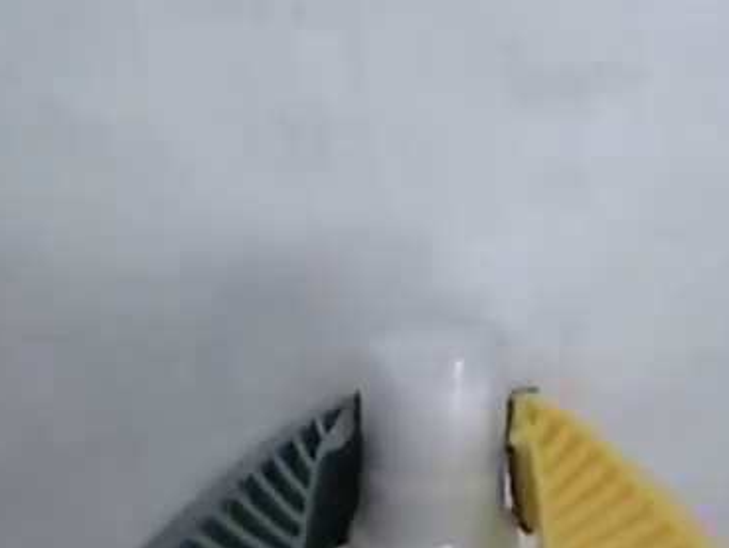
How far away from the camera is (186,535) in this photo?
101 mm

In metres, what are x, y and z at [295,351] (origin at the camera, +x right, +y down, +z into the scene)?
(-0.011, 0.012, 0.141)

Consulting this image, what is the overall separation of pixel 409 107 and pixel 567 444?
0.178 ft

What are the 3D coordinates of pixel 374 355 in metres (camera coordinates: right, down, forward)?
(0.001, 0.012, 0.128)

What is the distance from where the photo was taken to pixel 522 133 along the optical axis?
5.31 inches

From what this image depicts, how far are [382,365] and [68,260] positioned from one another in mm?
49

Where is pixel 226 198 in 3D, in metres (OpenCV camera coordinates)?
(-0.020, -0.011, 0.135)

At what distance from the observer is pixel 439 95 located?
133 mm

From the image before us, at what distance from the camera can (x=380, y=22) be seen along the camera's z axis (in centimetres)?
13.1

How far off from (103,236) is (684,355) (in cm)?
9.3

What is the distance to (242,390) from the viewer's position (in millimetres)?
142

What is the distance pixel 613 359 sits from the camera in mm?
143

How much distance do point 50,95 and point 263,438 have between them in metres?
0.059

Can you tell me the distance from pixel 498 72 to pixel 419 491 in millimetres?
62

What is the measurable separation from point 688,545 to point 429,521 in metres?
0.039

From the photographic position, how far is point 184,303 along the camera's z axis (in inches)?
5.45

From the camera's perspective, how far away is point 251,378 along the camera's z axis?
141 mm

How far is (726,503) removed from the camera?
0.492 feet
